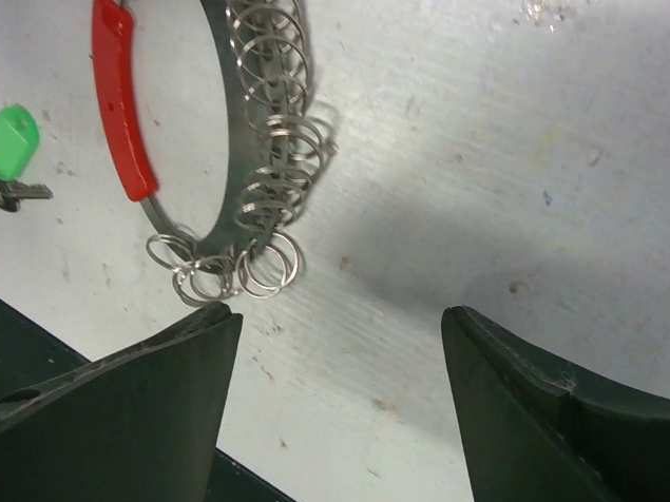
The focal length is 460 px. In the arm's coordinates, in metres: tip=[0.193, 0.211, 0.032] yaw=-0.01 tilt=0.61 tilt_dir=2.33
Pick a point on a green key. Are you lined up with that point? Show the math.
Green key: pixel (10, 142)
Where the gripper would land if it went straight down: (370, 273)
Gap right in the picture ≈ -0.196 m
Gap up in the picture ≈ 0.032 m
Picture right, in the arm's axes = (cos(yaw), sin(yaw)) = (cos(-0.01), sin(-0.01)) = (1.000, -0.010)
Picture up, in the arm's axes = (-sin(yaw), cos(yaw)) = (0.010, 1.000)
Move = gap right × picture right + gap up × picture up = -0.196 × (1.000, -0.010) + 0.032 × (0.010, 1.000) = (-0.196, 0.034) m
Target = tip + move = (0.193, 0.211) + (-0.196, 0.034) = (-0.003, 0.245) m
Length of the move = √((-0.196)² + 0.034²) = 0.199 m
Lined up (within 0.02 m)? 0.199 ≥ 0.02, so no
